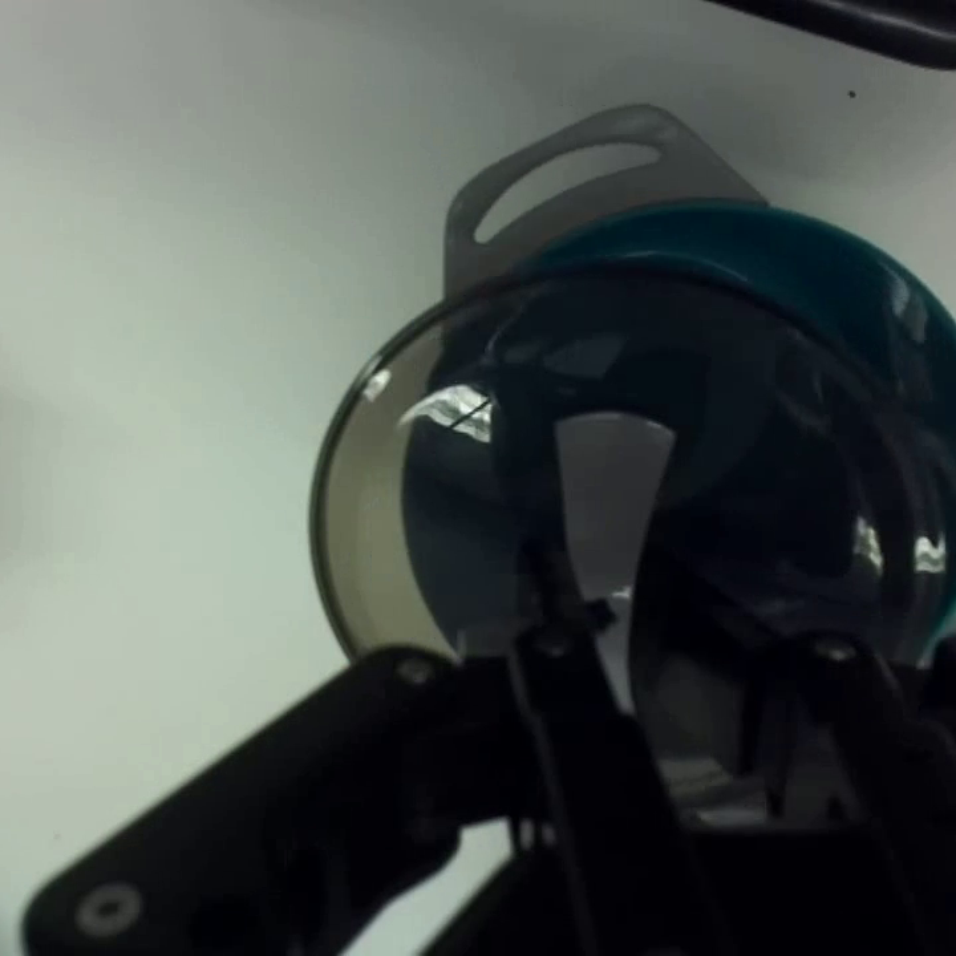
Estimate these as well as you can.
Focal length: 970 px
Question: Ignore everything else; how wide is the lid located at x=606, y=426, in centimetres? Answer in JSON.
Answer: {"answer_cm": 6.2}

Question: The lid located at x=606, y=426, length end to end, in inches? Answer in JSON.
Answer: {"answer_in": 4.1}

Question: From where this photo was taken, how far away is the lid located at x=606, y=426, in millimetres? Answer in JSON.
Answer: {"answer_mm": 168}

